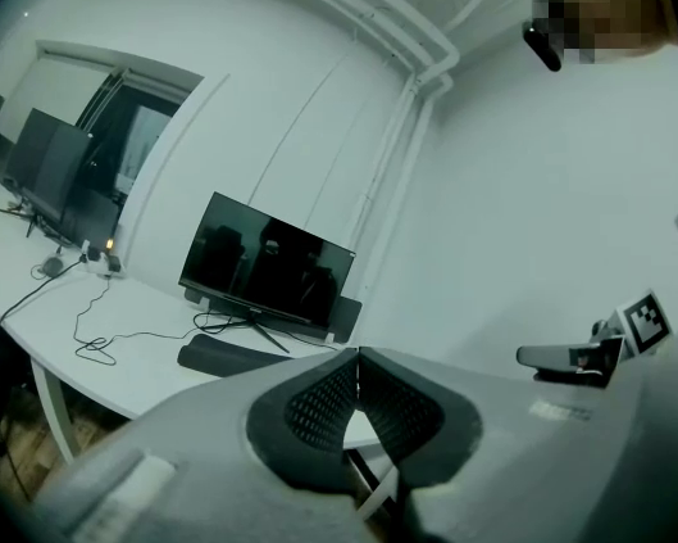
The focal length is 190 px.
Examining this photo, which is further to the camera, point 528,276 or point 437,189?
point 437,189

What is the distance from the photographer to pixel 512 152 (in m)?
0.69

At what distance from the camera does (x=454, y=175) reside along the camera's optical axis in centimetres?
103.3

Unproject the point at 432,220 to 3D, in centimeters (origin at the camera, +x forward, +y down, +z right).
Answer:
(109.9, -31.9, 58.5)

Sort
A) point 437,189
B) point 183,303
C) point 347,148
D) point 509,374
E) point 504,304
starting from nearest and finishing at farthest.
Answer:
point 509,374, point 504,304, point 183,303, point 347,148, point 437,189

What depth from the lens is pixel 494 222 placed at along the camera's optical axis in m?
0.73

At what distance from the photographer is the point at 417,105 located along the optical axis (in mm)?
1178

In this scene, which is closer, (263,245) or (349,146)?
(263,245)

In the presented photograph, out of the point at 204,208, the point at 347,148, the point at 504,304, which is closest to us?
the point at 504,304

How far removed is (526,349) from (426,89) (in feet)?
6.41

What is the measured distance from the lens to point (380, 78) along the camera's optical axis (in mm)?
1027

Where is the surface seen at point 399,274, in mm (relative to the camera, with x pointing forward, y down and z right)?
(1213, 20, 388)

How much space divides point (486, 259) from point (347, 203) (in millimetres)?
788

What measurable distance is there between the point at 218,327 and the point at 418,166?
1.51 metres

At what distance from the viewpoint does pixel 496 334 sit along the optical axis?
0.61 meters

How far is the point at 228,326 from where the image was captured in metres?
0.73

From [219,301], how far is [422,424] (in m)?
0.90

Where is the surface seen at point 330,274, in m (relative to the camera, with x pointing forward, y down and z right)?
(0.825, 0.011, -0.039)

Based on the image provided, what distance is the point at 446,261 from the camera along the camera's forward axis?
927 mm

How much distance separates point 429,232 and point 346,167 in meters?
0.64

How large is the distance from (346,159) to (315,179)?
0.773 ft

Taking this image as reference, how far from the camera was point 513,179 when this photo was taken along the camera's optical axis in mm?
672

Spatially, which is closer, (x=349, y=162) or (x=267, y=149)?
(x=267, y=149)
